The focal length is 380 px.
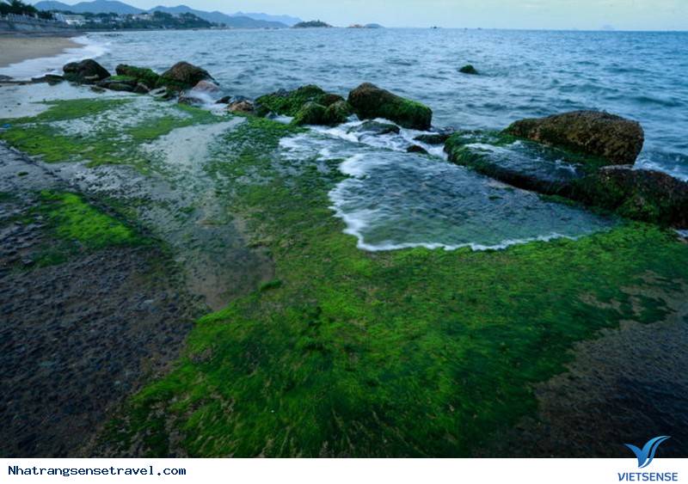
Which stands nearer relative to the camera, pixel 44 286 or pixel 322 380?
pixel 322 380

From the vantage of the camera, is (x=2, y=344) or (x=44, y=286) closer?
(x=2, y=344)

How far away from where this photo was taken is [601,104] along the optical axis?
1898cm

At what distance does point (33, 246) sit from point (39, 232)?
1.33 feet

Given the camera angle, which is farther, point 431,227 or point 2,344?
point 431,227

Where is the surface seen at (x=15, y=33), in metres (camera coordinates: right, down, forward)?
(-45.76, -29.07, 52.72)

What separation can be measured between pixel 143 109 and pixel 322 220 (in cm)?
1027

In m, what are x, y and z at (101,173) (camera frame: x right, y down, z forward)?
(-4.54, -1.29, 7.10)

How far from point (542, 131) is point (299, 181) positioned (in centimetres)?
699

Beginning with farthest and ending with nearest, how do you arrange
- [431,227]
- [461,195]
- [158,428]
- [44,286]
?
1. [461,195]
2. [431,227]
3. [44,286]
4. [158,428]

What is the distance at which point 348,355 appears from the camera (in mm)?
3348

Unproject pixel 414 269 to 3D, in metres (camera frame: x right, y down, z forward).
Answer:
(0.87, 0.34, 4.63)

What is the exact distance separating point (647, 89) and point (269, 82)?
22906 mm

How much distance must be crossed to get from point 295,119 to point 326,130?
4.27ft

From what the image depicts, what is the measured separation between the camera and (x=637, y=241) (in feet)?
18.2

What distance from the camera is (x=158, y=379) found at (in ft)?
9.93

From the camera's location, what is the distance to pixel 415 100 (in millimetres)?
19156

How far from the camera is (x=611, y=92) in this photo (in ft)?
72.0

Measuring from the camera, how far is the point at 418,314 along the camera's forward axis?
3.87 meters

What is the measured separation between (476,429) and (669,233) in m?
5.24

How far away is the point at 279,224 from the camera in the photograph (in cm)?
555

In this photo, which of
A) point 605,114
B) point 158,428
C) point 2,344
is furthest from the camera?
point 605,114

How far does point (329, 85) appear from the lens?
74.2 ft
